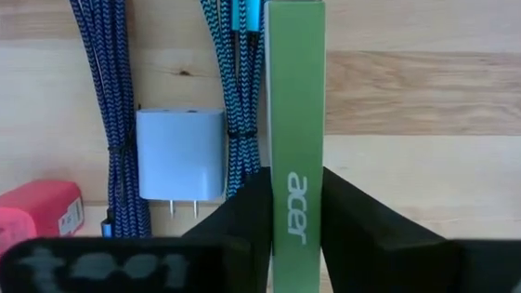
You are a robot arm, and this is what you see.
(1) Suppose a straight sweep across the picture passes the pale blue-grey charger block at pixel (180, 153) and then the pink-red block at pixel (20, 223). Does it end on the right or left side?
a: left
b: right
Solution: a
(2) If a vertical line is drawn on the image halfway between the pink-red block at pixel (20, 223) and the pale blue-grey charger block at pixel (180, 153), is the pale blue-grey charger block at pixel (180, 153) to its right or left?
a: left
b: right
Solution: b
